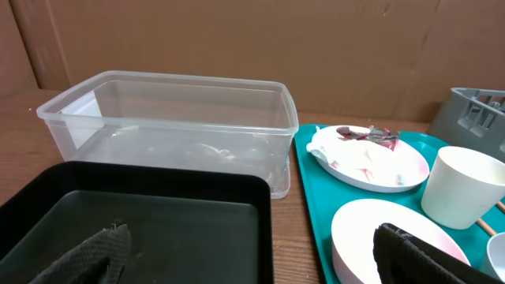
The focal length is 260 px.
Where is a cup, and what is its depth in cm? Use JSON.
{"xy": [465, 185], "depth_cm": 28.1}
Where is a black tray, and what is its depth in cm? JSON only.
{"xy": [193, 213], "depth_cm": 31.4}
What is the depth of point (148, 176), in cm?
32.2
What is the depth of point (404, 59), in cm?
55.3
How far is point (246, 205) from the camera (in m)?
0.33
